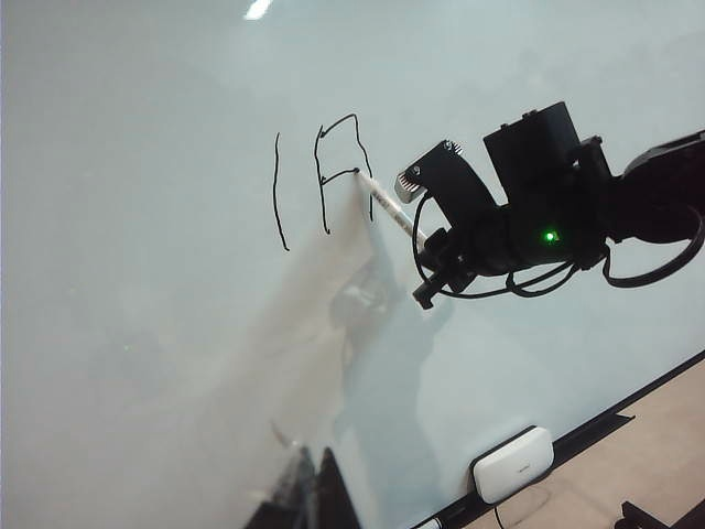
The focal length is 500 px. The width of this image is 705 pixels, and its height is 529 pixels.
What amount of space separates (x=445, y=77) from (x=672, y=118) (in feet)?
1.34

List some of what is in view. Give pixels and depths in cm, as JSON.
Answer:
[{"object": "marker pen", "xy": [388, 205], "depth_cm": 54.9}]

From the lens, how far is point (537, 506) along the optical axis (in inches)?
58.32

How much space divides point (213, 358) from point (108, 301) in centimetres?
11.4

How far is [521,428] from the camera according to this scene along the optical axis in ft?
2.35

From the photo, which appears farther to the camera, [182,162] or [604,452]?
[604,452]

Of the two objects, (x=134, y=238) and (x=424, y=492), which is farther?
(x=424, y=492)

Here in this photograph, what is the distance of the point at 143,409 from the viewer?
1.610 ft

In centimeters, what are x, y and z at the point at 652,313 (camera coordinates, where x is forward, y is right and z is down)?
(80.3, 46.4, 7.6)

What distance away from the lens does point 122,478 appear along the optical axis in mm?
493

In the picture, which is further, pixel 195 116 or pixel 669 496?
pixel 669 496

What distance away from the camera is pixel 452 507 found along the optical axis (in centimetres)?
67.4

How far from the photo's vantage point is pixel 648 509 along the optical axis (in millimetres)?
1378

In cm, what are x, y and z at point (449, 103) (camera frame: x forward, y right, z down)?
(58.2, 10.2, -18.9)

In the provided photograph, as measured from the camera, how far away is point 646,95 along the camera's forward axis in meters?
0.72

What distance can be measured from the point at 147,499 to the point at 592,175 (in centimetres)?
50.5

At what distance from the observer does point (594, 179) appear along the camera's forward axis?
350mm

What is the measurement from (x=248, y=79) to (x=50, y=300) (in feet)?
0.89
